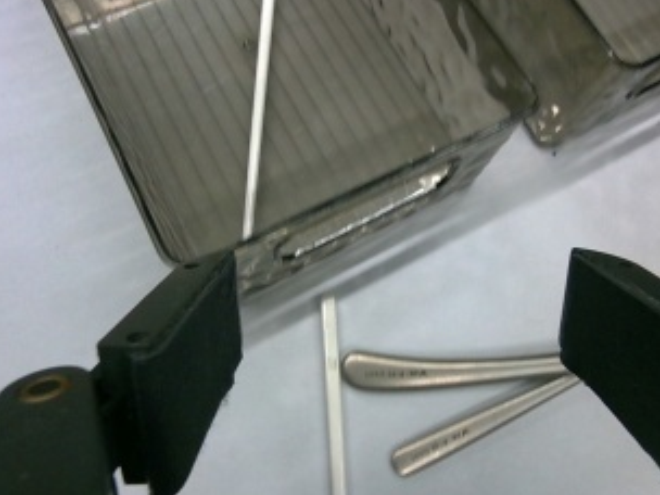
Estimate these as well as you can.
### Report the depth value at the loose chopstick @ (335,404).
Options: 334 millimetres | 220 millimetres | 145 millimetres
220 millimetres

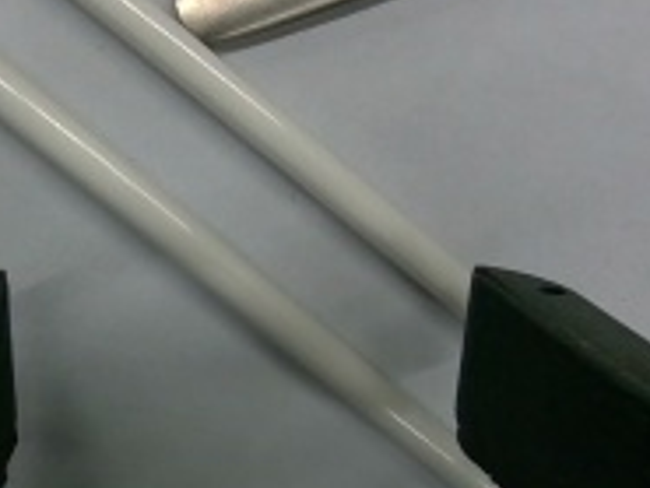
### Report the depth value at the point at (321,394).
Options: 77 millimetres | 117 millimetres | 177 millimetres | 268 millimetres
117 millimetres

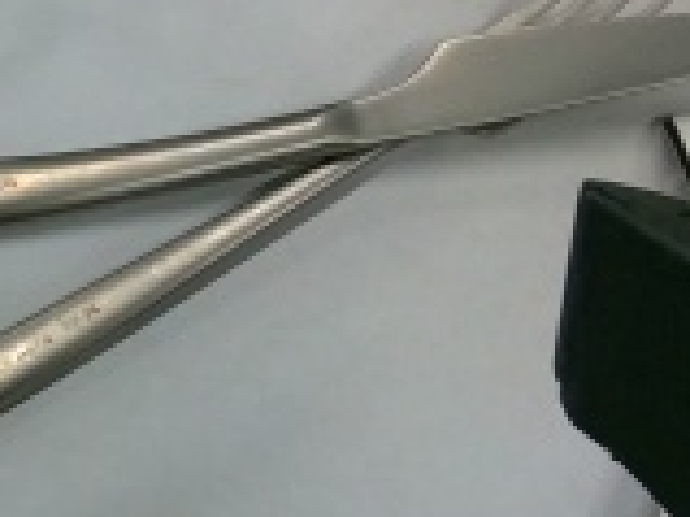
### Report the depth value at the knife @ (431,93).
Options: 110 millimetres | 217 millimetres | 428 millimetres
217 millimetres

